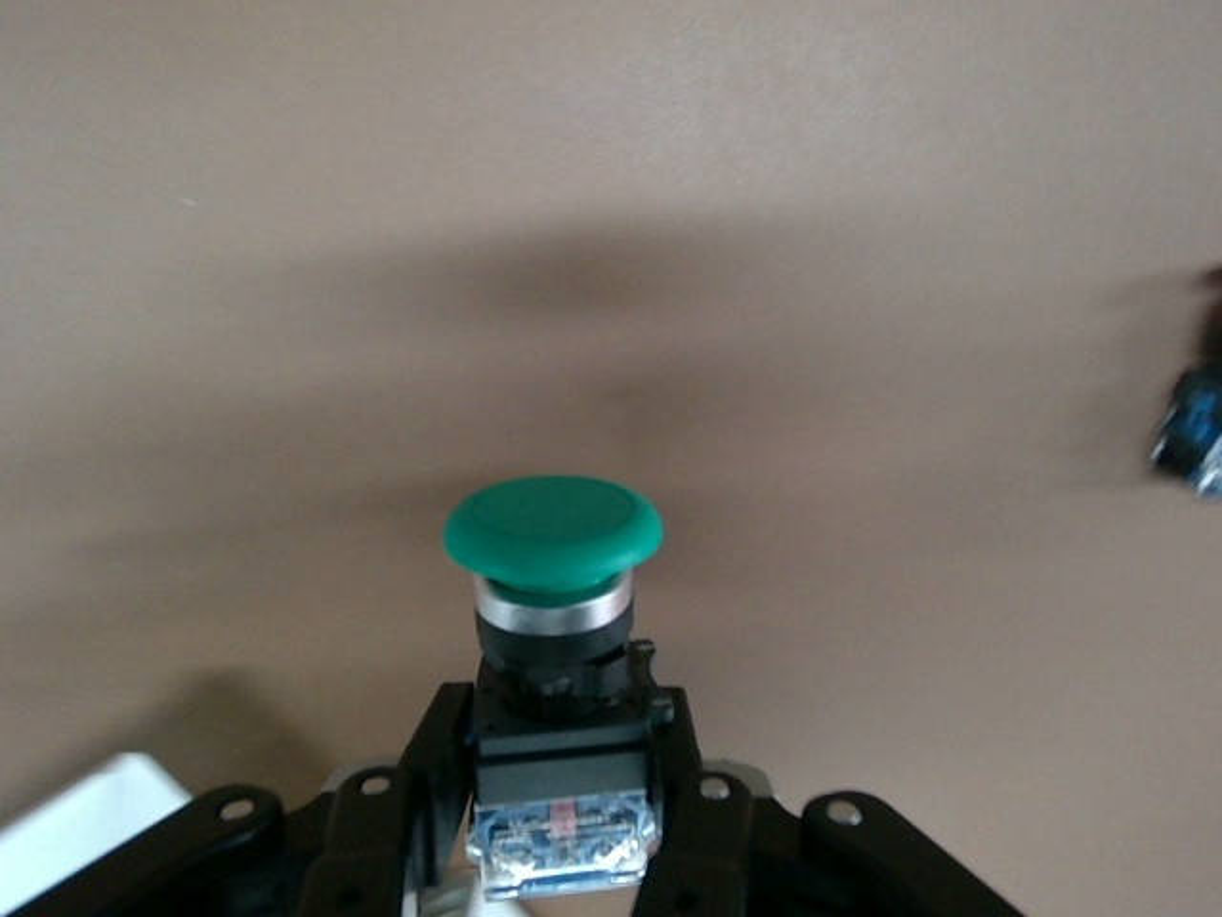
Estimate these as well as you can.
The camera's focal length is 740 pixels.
Check whether the width of the small green-capped push button at pixel (548, 539) is under 3 inches.
Answer:
yes
Looking at this photo, what's the depth of the small green-capped push button at pixel (548, 539)? Answer in inches. Just the number.
Answer:
5.0
